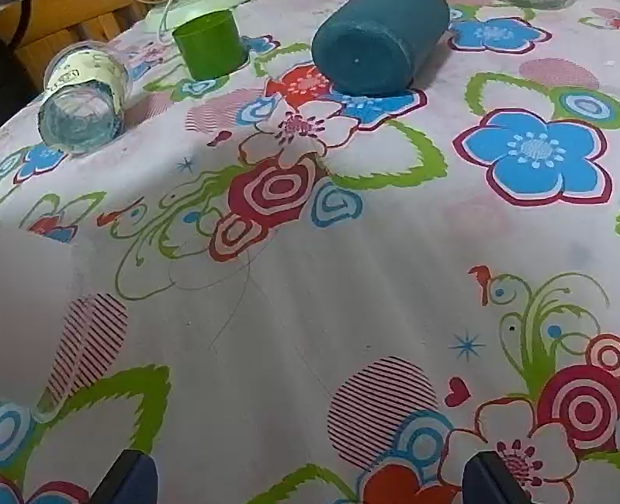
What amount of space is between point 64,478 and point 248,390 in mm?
79

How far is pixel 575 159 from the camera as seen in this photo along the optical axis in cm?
20.5

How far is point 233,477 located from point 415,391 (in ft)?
0.206

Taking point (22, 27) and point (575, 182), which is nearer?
point (575, 182)

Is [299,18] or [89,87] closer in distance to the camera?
[89,87]

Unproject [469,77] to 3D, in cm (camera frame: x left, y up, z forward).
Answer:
(-10.0, 11.5, 28.1)

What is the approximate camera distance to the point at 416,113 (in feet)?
0.847

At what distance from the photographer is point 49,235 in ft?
0.872

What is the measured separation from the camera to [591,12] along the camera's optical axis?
1.176ft

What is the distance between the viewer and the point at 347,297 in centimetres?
17.4

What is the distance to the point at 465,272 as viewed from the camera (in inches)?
6.69

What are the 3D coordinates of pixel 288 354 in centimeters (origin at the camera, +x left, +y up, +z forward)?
(0.8, -3.5, 16.2)

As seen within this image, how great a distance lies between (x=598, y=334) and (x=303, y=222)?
5.06 inches

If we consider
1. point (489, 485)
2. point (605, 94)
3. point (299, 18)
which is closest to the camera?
point (489, 485)

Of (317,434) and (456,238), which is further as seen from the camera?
(456,238)

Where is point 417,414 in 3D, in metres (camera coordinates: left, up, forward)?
(-0.032, -0.048, 0.135)

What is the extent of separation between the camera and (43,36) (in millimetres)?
872

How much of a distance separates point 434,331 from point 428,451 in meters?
0.043

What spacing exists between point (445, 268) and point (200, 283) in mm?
100

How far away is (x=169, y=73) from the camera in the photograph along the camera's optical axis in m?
0.415

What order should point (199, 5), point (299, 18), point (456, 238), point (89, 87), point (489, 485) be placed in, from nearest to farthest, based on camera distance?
point (489, 485) → point (456, 238) → point (89, 87) → point (299, 18) → point (199, 5)

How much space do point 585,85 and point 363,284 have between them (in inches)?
8.40

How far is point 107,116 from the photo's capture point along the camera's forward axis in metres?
0.320
